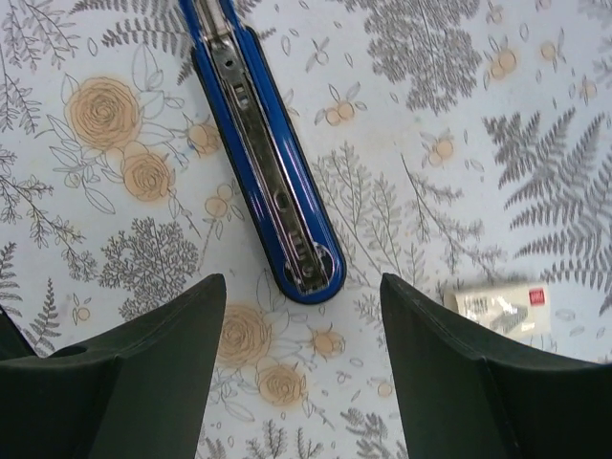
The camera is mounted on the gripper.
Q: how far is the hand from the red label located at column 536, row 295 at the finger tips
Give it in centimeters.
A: 14.4 centimeters
